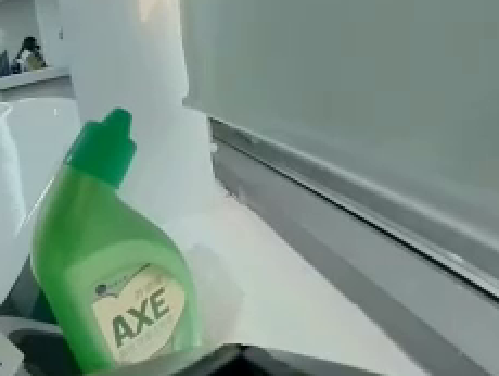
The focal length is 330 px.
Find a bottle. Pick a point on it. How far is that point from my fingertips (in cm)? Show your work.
Where the fingertips would meet: pixel (219, 343), depth ≈ 10.7 cm
Bottle: pixel (113, 279), depth ≈ 16.0 cm
Ahead = object depth − fingertip depth = 16.0 − 10.7 = 5.3 cm
Right of the fingertips ≈ -5.8 cm
Down from the fingertips ≈ -0.6 cm
Distance = √(ahead² + right² + down²) = √(5.3² + (-5.8)² + (-0.6)²) = 7.9 cm
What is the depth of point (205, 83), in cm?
39.6
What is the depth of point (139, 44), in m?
0.465
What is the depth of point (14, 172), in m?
0.887
